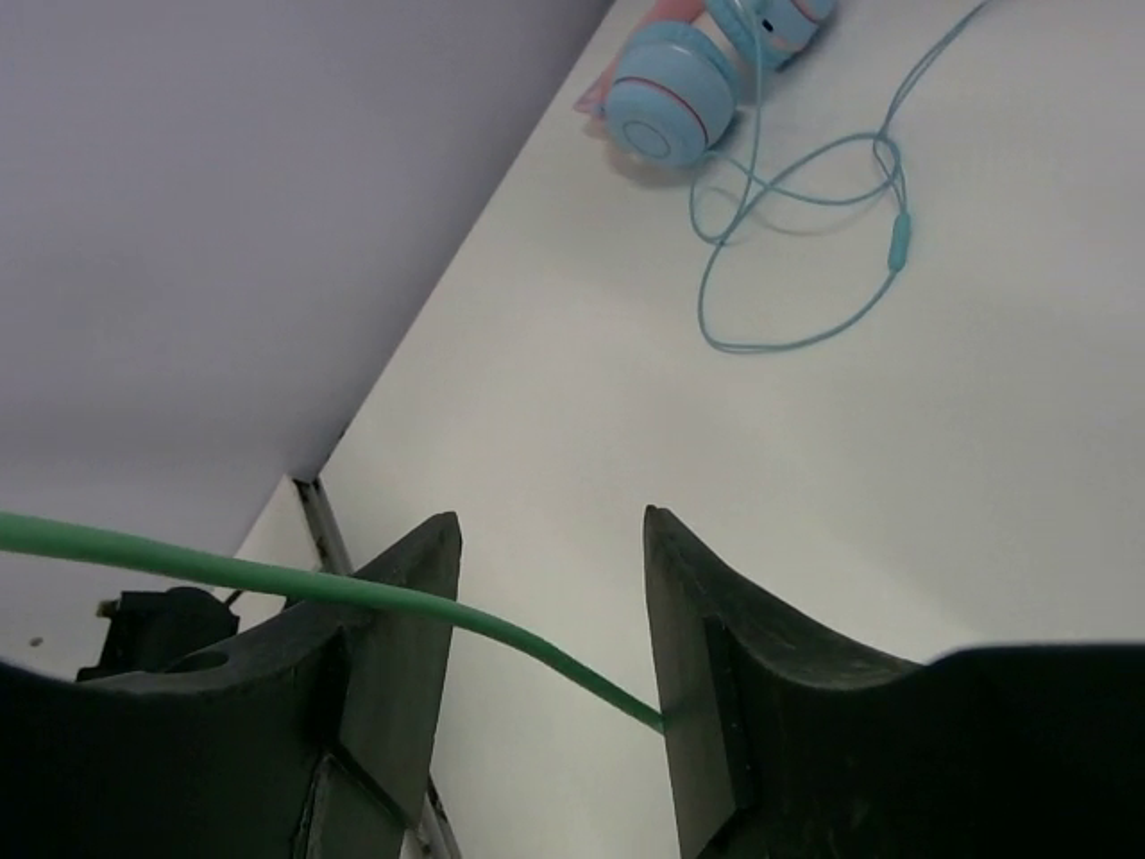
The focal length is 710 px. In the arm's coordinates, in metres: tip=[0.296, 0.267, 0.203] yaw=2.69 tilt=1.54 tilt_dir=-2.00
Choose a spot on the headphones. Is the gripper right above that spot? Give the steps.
Headphones: at (673, 97)
Spot straight below the gripper: (892, 705)
Offset right in the image ≈ -0.001 m
Offset up in the image ≈ 0.322 m
Image right, in the arm's axes = (cos(yaw), sin(yaw)) = (cos(2.69), sin(2.69)) = (-0.900, 0.436)
Image up, in the arm's axes = (-sin(yaw), cos(yaw)) = (-0.436, -0.900)
Move = offset right × image right + offset up × image up = -0.001 × (-0.900, 0.436) + 0.322 × (-0.436, -0.900) = (-0.139, -0.290) m
Goal = tip + move = (0.296, 0.267) + (-0.139, -0.290) = (0.157, -0.023) m
Distance to move = √((-0.139)² + (-0.290)²) = 0.322 m
Lined up (within 0.02 m)? 0.322 ≥ 0.02, so no
